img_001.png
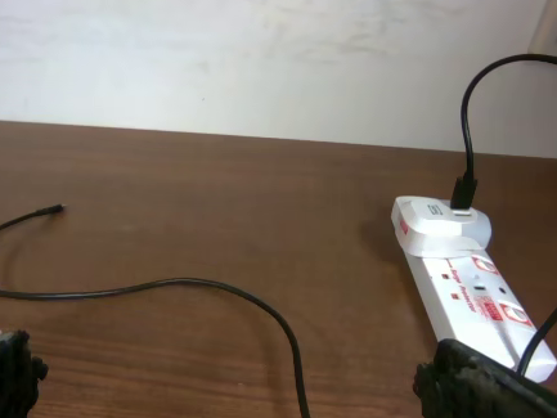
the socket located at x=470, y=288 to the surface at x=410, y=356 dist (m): 0.07
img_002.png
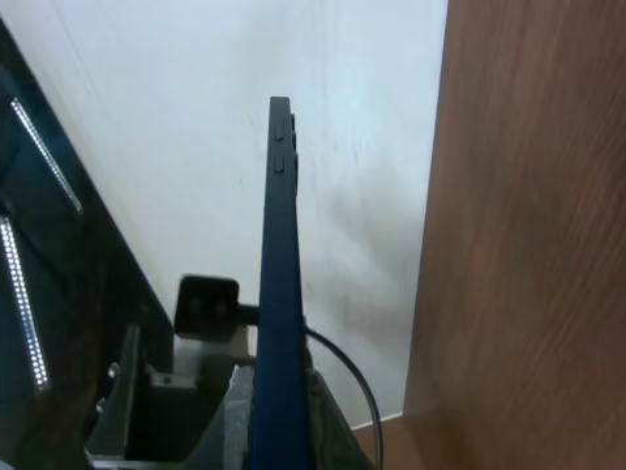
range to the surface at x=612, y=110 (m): 0.26
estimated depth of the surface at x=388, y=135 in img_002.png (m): 0.48
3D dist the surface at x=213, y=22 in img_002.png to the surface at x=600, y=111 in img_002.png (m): 0.30
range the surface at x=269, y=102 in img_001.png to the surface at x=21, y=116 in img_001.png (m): 0.37
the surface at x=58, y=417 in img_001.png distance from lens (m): 0.23
